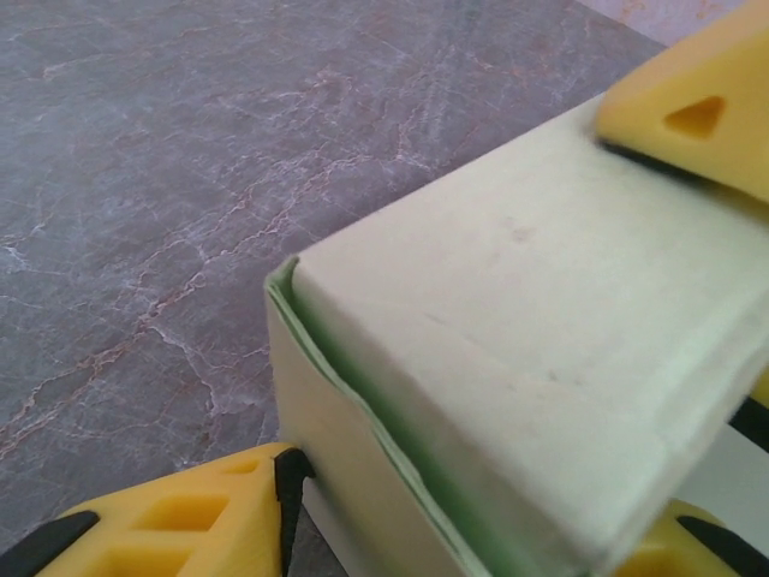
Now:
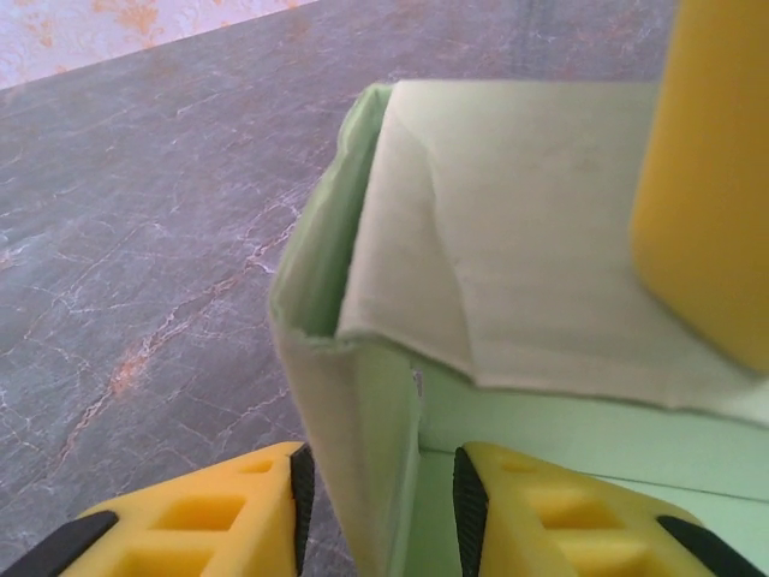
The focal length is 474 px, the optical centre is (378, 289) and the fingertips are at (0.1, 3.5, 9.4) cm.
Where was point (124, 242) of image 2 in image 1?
out of view
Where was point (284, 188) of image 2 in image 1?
[189, 216]
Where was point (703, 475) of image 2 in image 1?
out of view
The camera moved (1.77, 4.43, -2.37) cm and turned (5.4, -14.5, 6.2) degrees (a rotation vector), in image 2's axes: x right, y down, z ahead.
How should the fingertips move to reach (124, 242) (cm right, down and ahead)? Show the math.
Same point in image 1: out of view, so can't triangulate
Estimated depth ≈ 20.8 cm
Right of the camera ≈ -11.3 cm
Down from the camera ≈ -2.1 cm
Offset = (right, down, depth) − fingertips = (-11.3, -2.1, 20.8) − (0.1, 3.5, 9.4) = (-11.4, -5.6, 11.4) cm
If I closed now, would that point be between the fingertips? no
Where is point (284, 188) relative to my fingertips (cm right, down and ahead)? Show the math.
Same point in image 1: (189, 216)
Lens distortion: small
Corrected for the turn = (189, 216) rotated by (-5.4, 14.5, -6.2) degrees = (315, 278)
Disparity in y = 278 − 188 = 90 px
Pixels from centre = 278 − 289 = -11 px
Depth = (focal length × move down − pixels from centre × move ahead) / disparity = (474 × 4.43 − (-11) × (-2.37)) / 90 = (2099.82 − 26.07) / 90 = 2073.75 / 90 = 23.0 cm
Right of the camera = (x − centre x) × depth / focal length = (284 − 378) × 23.0 / 474 = -4.6 cm
Down from the camera = (y − centre y) × depth / focal length = (188 − 289) × 23.0 / 474 = -4.9 cm
Offset = (right, down, depth) − fingertips = (-4.6, -4.9, 23.0) − (0.1, 3.5, 9.4) = (-4.7, -8.4, 13.6) cm
If I closed now, would that point be between the fingertips? no
